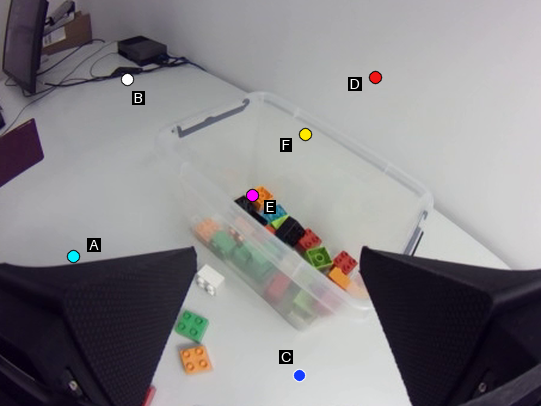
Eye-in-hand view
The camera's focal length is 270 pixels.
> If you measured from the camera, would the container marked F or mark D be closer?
The container marked F.
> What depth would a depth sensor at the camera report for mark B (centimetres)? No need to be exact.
72 cm.
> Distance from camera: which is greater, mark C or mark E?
Mark E.
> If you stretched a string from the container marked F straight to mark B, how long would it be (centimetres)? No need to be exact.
70 cm.
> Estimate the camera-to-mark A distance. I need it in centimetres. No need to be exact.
34 cm.
